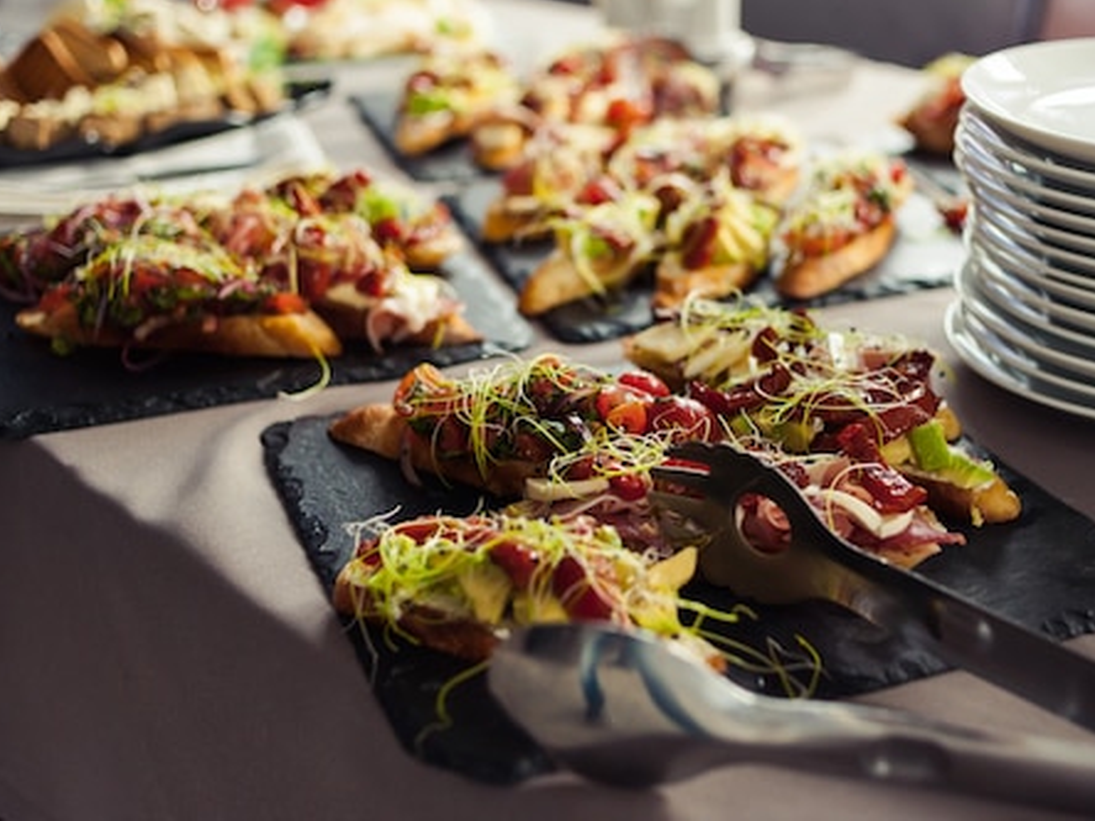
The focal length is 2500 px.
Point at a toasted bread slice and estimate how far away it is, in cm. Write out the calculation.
Position in the image: (837, 265)
Opposite edges: (778, 289), (896, 232)
Span in pixels = √((896 - 778)² + (289 - 232)²) = 131 px
Real span ≈ 6.3 cm
Depth = focal length × real span / span in pixels = 2500 × 6.3 / 131 = 120.2 cm
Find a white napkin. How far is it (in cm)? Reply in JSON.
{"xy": [107, 176], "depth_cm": 138.4}
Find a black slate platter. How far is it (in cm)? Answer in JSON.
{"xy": [854, 654], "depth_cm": 87.8}
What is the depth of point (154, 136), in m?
1.416
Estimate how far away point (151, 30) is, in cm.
158.1
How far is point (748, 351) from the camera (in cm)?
104.2
